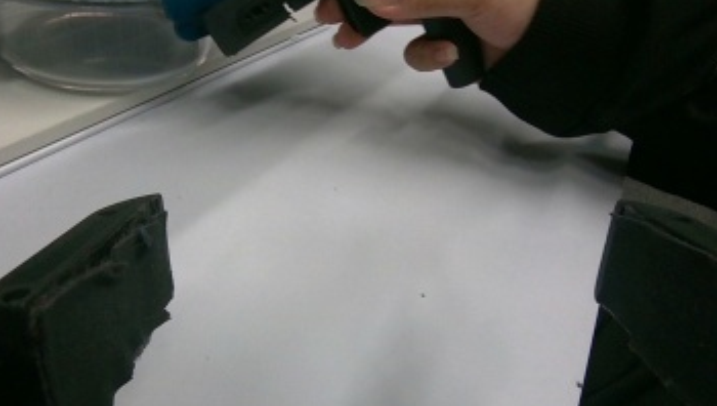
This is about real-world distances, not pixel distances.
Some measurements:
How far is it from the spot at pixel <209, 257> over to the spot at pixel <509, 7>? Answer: They're about 7.5 inches apart.
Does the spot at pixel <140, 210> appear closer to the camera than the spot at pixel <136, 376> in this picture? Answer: Yes.
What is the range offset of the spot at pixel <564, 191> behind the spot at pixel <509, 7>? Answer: It's 2.8 inches farther away.
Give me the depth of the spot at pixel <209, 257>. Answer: Somewhere near 7.9 inches.
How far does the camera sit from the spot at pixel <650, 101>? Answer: Its depth is about 10.0 inches.
